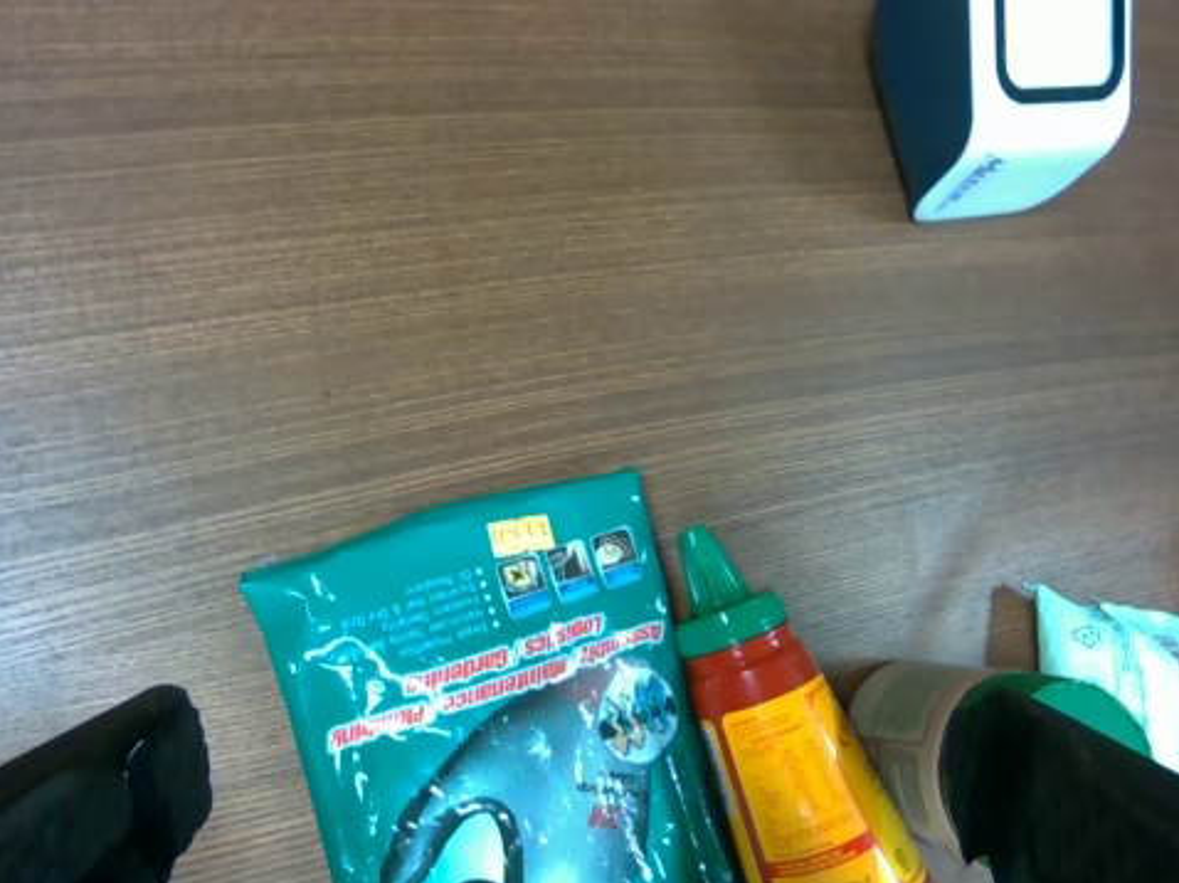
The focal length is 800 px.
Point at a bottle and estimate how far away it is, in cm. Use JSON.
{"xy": [815, 817], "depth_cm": 25.4}
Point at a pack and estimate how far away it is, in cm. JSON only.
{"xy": [469, 632], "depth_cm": 26.2}
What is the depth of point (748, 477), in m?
0.326
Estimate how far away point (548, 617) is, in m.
0.270
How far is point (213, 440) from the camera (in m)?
0.271
